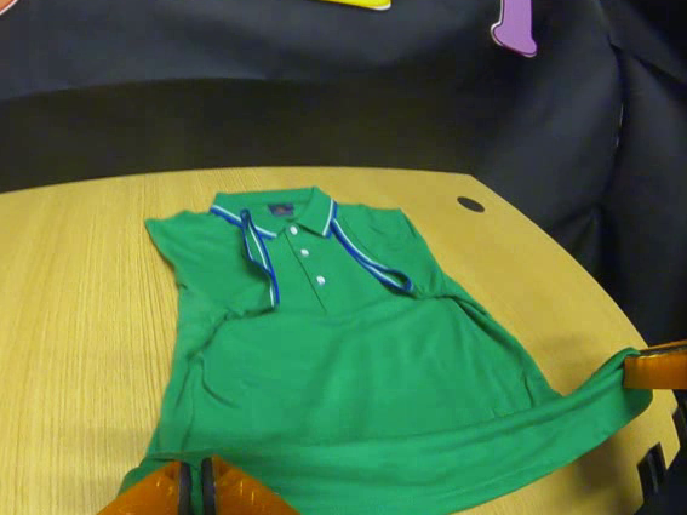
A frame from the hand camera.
Q1. From this vantage point, how far off is point (419,195)?
A1. It's about 636 mm away.

Q2. What is the true 3D distance from the green shirt @ (349,375) to point (179,377)?
A2. Straight line: 128 mm.

Q3. the depth at point (87,355)?
A3. I'd estimate 234 mm.

Q4. Camera-wise, point (285,132) or the green shirt @ (349,375), which is closer?
A4. Pretty sure it's the green shirt @ (349,375).

Q5. Relative to the camera, is point (365,467) farther off than point (338,249)?
A5. no

Q6. Looking at this photo, is point (10,232) or point (179,377) farther from where the picture was taken?
A6. I'd go with point (10,232).

Q7. Report the point-to-point distance between point (285,132) and point (10,232).
A7. About 433 mm apart.

Q8. how far is point (338,249) from point (419,195) in real life
A8. Somewhere around 264 mm.

